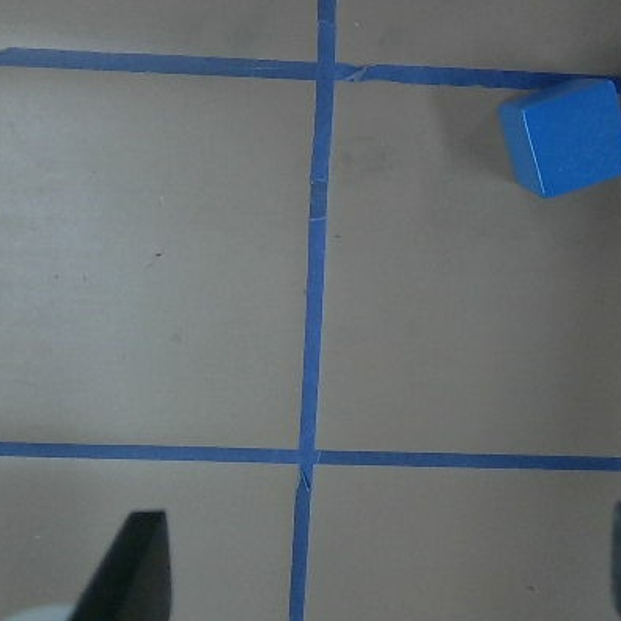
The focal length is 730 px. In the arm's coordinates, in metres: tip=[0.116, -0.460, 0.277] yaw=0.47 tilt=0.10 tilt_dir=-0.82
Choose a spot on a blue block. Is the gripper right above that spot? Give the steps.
Blue block: at (565, 132)
Where the gripper would land: (340, 268)
Gap right in the picture ≈ 0.115 m
Gap up in the picture ≈ 0.080 m
Picture right, in the arm's axes = (cos(yaw), sin(yaw)) = (cos(0.47), sin(0.47)) = (0.892, 0.453)
Picture up, in the arm's axes = (-sin(yaw), cos(yaw)) = (-0.453, 0.892)
Move = gap right × picture right + gap up × picture up = 0.115 × (0.892, 0.453) + 0.080 × (-0.453, 0.892) = (0.066, 0.123) m
New position = tip + move = (0.116, -0.460) + (0.066, 0.123) = (0.182, -0.337) m
Distance to move = √(0.066² + 0.123²) = 0.140 m
Lined up (within 0.02 m)? 0.140 ≥ 0.02, so no
